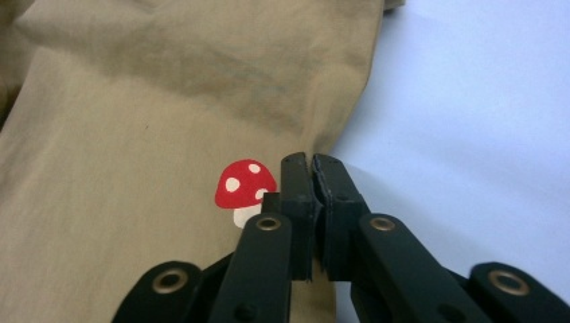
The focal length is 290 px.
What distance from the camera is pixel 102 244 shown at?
95mm

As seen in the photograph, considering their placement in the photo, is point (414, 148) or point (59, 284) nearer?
point (59, 284)

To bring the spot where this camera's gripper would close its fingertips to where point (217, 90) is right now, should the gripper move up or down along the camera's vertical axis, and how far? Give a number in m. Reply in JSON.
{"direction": "up", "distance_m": 0.033}

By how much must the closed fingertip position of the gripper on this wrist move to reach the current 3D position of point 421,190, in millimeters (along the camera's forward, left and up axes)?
(4, -46, -5)

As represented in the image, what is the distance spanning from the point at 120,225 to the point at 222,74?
0.063m

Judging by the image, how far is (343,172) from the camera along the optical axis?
86 millimetres

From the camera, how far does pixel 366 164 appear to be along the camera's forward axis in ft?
0.400

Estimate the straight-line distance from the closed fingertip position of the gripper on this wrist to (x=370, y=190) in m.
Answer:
0.027

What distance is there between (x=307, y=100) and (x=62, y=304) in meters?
0.100

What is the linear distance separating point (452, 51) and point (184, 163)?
131mm

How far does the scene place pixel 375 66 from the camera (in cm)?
13.8

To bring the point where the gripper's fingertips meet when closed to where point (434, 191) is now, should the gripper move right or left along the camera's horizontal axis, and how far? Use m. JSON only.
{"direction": "right", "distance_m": 0.051}

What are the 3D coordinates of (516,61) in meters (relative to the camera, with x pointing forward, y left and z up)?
(0.133, -0.107, 0.046)

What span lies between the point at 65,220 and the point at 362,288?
98 millimetres

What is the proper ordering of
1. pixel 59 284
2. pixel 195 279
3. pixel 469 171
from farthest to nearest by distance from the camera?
1. pixel 469 171
2. pixel 59 284
3. pixel 195 279

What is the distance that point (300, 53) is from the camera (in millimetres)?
101

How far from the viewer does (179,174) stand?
4.08 inches

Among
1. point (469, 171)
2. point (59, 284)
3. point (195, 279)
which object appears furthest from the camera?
point (469, 171)

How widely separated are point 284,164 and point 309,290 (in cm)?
3.7

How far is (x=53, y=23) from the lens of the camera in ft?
0.396

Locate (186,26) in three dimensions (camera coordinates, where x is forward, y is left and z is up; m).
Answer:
(0.108, 0.036, 0.050)

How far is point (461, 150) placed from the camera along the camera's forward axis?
12.1 centimetres

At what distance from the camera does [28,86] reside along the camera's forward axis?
12.6 cm

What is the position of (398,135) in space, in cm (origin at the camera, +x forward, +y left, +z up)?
(12.5, -4.9, 1.1)

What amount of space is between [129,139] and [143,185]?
22 mm

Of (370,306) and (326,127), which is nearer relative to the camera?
(370,306)

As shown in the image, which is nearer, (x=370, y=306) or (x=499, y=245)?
(x=370, y=306)
